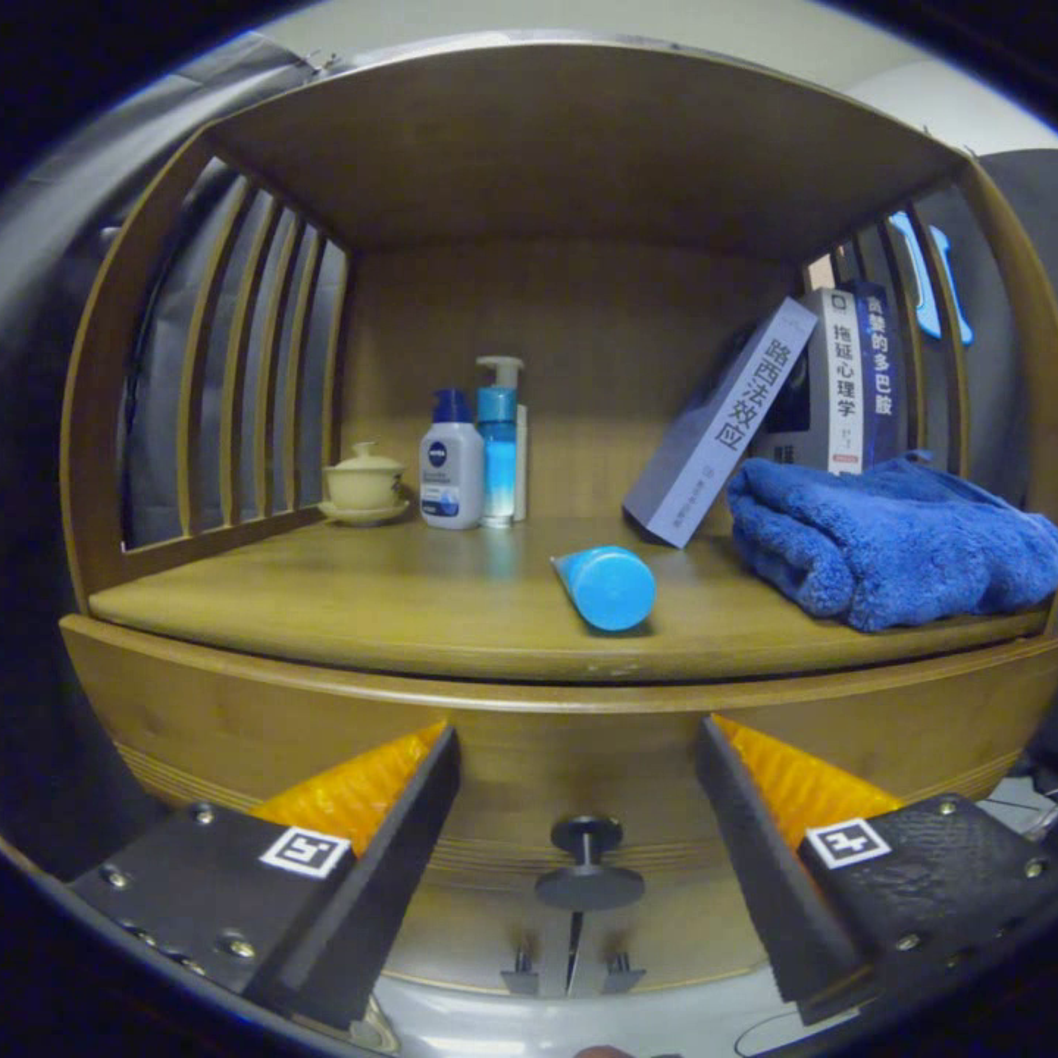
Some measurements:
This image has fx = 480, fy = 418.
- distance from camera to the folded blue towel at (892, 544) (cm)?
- 17.1 cm.
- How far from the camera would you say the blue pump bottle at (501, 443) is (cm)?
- 43.1 cm.
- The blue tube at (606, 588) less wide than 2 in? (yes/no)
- Yes.
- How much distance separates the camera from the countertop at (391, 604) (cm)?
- 20.9 cm.
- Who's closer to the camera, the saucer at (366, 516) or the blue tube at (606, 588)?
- The blue tube.
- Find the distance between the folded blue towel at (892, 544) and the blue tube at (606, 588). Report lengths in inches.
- 4.8 in.
